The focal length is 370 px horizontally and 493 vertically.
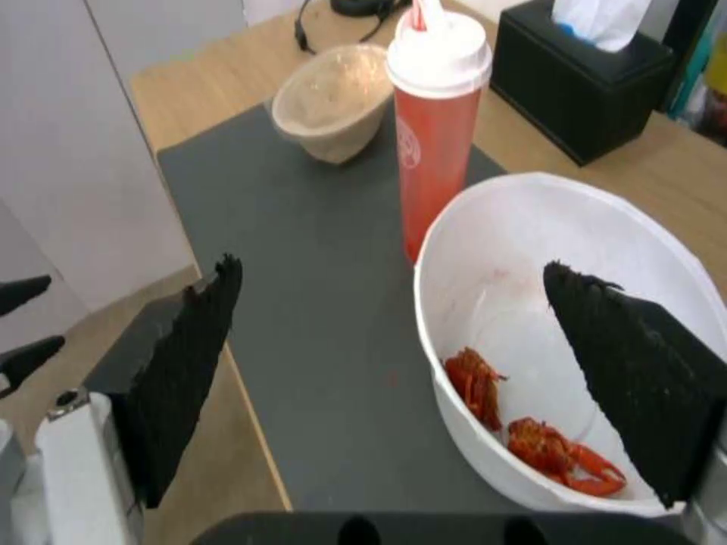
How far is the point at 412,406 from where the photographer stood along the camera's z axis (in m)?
0.34

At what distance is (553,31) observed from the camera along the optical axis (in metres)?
0.52

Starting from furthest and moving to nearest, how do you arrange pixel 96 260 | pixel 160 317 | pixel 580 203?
pixel 96 260 > pixel 580 203 > pixel 160 317

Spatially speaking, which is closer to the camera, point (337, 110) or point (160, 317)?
point (160, 317)

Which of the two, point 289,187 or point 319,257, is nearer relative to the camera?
point 319,257

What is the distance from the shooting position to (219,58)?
0.72m

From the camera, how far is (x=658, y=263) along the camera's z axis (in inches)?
12.30

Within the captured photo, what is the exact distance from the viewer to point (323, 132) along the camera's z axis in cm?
45.0

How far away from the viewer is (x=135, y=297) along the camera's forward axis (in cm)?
141.7

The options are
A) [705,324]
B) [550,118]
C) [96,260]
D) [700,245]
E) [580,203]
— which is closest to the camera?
[705,324]

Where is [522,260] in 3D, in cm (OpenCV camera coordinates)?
(16.2, -0.9, 37.9)

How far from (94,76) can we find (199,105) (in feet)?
2.15

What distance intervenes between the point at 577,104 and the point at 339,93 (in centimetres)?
33.4

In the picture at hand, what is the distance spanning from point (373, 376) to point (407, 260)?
12.0 cm

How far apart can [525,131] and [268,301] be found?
42.1cm

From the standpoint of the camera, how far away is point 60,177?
43.90 inches

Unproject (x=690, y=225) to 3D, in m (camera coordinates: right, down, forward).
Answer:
(0.398, -0.043, 0.446)

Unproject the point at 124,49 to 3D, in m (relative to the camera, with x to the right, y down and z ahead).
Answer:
(-0.686, -0.476, 1.042)

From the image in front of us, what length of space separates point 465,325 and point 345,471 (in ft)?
0.54

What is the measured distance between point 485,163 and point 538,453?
315 millimetres

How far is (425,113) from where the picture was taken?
0.979 ft

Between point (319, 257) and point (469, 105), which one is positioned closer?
point (469, 105)

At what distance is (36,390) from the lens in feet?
4.00
